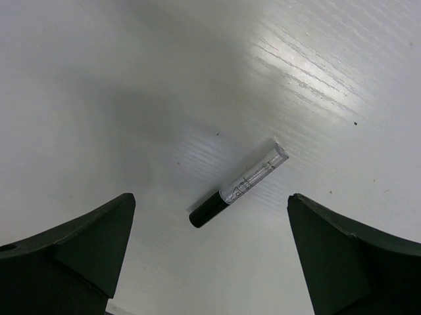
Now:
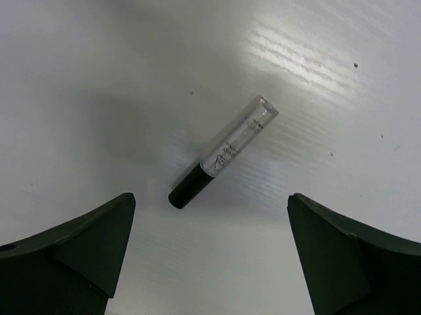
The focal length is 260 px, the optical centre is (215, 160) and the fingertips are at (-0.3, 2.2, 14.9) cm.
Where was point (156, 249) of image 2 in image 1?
[173, 260]
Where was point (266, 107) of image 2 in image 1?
[279, 152]
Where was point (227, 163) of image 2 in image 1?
[242, 194]
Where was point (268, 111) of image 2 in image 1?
[280, 156]
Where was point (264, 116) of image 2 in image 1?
[277, 159]
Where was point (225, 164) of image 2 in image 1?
[241, 195]
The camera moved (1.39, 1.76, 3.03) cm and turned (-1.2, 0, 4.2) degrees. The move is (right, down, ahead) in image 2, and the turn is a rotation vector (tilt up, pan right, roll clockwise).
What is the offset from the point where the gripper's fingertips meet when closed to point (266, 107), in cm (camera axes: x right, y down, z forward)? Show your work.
Match in image 1: (279, 152)
Lens distortion: small
Without the rotation = (279, 152) rotated by (1.2, 0, -4.2) degrees = (278, 142)
Disparity in y = 142 - 107 = 35 px
Pixels from centre = 142 - 160 = -18 px
Depth = (focal length * move down - pixels from centre * move ahead) / disparity = (260 * 1.76 - (-18) * 3.03) / 35 = (457.6 - (-54.54)) / 35 = 512.14 / 35 = 14.6 cm
Right of the camera = (x - centre x) * depth / focal length = (266 - 215) * 14.6 / 260 = 2.9 cm
Down from the camera = (y - centre y) * depth / focal length = (107 - 160) * 14.6 / 260 = -3.0 cm
From the fingertips = (right, down, depth) - fingertips = (2.9, -3.0, 14.6) - (-0.3, 2.2, 14.9) = (3.2, -5.2, -0.3) cm
Would the fingertips close on that exact spot? no
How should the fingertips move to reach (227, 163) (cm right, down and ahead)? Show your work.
Match in image 1: (242, 194)
Lens distortion: small
Without the rotation = (242, 194) rotated by (1.2, 0, -4.2) degrees = (244, 186)
Disparity in y = 186 - 163 = 23 px
Pixels from centre = 186 - 160 = 26 px
Depth = (focal length * move down - pixels from centre * move ahead) / disparity = (260 * 1.76 - 26 * 3.03) / 23 = (457.6 - 78.78) / 23 = 378.82 / 23 = 16.5 cm
Right of the camera = (x - centre x) * depth / focal length = (227 - 215) * 16.5 / 260 = 0.8 cm
Down from the camera = (y - centre y) * depth / focal length = (163 - 160) * 16.5 / 260 = 0.2 cm
From the fingertips = (right, down, depth) - fingertips = (0.8, 0.2, 16.5) - (-0.3, 2.2, 14.9) = (1.1, -2.0, 1.6) cm
Would the fingertips close on that exact spot? no
